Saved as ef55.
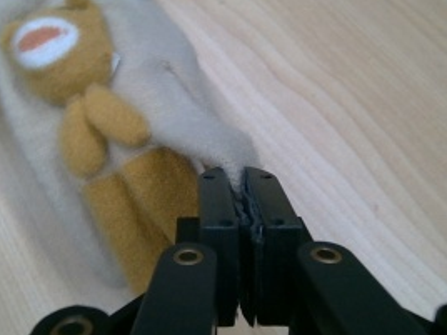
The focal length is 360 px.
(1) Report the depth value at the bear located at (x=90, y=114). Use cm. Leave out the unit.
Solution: 14.6
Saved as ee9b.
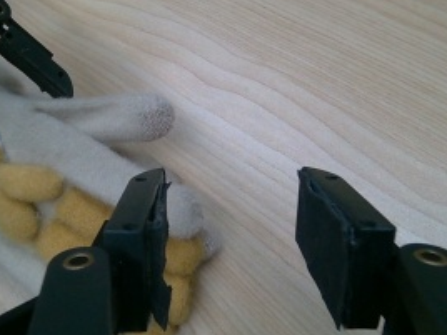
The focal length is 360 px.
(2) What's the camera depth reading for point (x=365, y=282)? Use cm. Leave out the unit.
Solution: 7.3
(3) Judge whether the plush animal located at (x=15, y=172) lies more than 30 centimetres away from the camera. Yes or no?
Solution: no
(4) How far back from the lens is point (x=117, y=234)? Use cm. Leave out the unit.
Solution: 7.0
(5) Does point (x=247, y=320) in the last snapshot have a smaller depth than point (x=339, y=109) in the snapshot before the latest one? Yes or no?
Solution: yes
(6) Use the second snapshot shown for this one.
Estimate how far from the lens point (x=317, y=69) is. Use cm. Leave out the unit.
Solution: 22.0
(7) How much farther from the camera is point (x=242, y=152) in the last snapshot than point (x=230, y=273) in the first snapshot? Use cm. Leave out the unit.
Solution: 12.3
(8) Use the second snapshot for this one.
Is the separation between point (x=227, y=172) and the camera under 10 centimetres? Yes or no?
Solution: no
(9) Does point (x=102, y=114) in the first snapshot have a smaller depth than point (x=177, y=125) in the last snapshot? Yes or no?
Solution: yes
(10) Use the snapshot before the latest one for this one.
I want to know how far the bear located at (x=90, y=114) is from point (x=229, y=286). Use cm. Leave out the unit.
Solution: 10.1
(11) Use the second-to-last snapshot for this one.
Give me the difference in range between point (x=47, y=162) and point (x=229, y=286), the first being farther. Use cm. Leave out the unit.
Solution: 7.6
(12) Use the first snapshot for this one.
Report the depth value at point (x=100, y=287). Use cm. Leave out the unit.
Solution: 17.4
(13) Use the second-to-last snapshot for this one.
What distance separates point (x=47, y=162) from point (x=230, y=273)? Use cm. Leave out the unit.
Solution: 11.1
